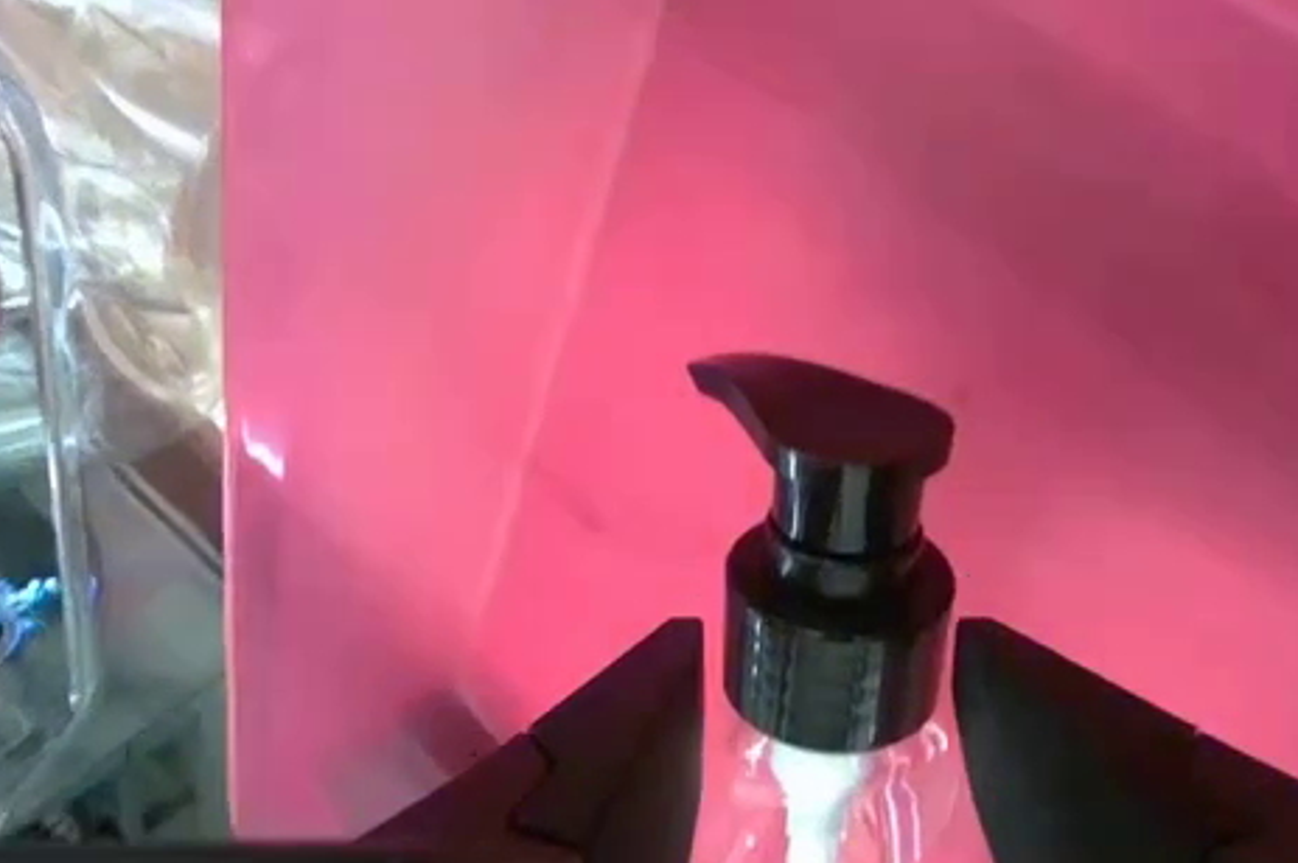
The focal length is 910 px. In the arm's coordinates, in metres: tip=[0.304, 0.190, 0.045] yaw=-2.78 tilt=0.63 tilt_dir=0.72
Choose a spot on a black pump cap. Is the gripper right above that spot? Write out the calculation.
Black pump cap: pixel (831, 558)
Where the gripper would land: (835, 665)
Gap right in the picture: about 0.000 m
Gap up in the picture: about 0.018 m
Picture right, in the arm's axes = (cos(yaw), sin(yaw)) = (cos(-2.78), sin(-2.78)) = (-0.935, -0.354)
Picture up, in the arm's axes = (-sin(yaw), cos(yaw)) = (0.354, -0.935)
Move = gap right * picture right + gap up * picture up = 0.000 * (-0.935, -0.354) + 0.018 * (0.354, -0.935) = (0.006, -0.017) m
New position = tip + move = (0.304, 0.190) + (0.006, -0.017) = (0.310, 0.173) m
Distance to move = sqrt(0.006^2 + (-0.017)^2) = 0.018 m
Lined up (within 0.02 m)? 0.018 < 0.02, so yes
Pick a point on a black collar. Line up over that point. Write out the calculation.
Black collar: pixel (831, 645)
Where the gripper would land: (835, 665)
Gap right in the picture: about 0.004 m
Gap up in the picture: about 0.011 m
Picture right, in the arm's axes = (cos(yaw), sin(yaw)) = (cos(-2.78), sin(-2.78)) = (-0.935, -0.354)
Picture up, in the arm's axes = (-sin(yaw), cos(yaw)) = (0.354, -0.935)
Move = gap right * picture right + gap up * picture up = 0.004 * (-0.935, -0.354) + 0.011 * (0.354, -0.935) = (0.000, -0.012) m
New position = tip + move = (0.304, 0.190) + (0.000, -0.012) = (0.304, 0.178) m
Distance to move = sqrt(0.000^2 + (-0.012)^2) = 0.012 m
Lined up to begin with (within 0.02 m)? 0.012 < 0.02, so yes
